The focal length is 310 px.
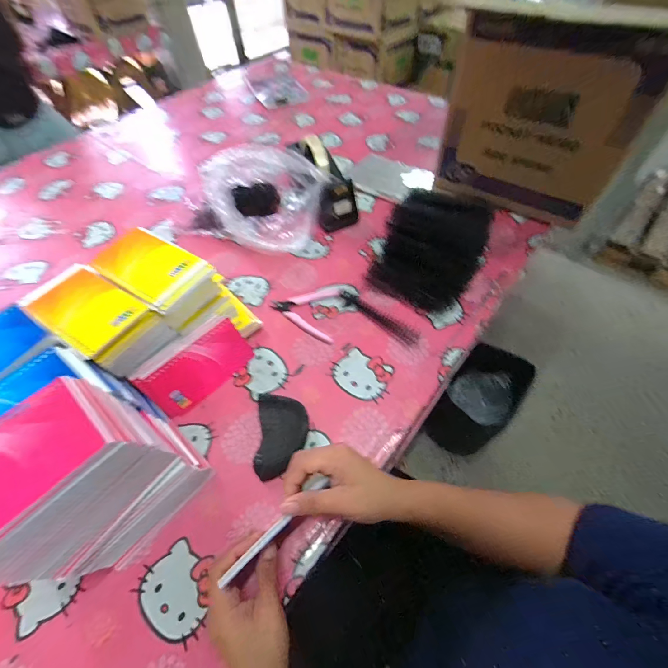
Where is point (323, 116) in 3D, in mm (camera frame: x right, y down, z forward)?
(-31, -639, 923)

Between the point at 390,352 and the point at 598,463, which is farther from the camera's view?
the point at 598,463

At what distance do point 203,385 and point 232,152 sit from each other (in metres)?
0.385

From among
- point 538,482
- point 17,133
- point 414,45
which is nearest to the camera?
point 538,482

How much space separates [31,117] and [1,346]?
1.619 m

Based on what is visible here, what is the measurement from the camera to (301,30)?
1950 millimetres

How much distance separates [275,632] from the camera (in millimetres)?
276

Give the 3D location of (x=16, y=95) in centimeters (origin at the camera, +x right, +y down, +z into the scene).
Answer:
(-126.7, -95.2, 125.4)

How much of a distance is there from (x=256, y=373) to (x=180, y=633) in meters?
0.289

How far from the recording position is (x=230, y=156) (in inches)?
20.80

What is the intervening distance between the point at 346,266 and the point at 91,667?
583mm

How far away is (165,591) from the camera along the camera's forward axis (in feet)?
1.092

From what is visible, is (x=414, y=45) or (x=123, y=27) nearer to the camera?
(x=123, y=27)

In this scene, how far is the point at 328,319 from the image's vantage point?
0.516 meters

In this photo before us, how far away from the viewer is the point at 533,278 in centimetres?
145.1

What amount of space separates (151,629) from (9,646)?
14.0 centimetres

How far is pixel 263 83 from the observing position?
1.072 m

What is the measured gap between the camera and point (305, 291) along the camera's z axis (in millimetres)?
550

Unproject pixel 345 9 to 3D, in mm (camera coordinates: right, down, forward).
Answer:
(63, -1770, 1714)

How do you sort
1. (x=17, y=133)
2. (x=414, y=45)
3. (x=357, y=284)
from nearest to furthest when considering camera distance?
1. (x=357, y=284)
2. (x=17, y=133)
3. (x=414, y=45)

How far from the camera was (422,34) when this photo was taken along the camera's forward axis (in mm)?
1898

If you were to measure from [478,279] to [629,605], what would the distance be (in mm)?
424
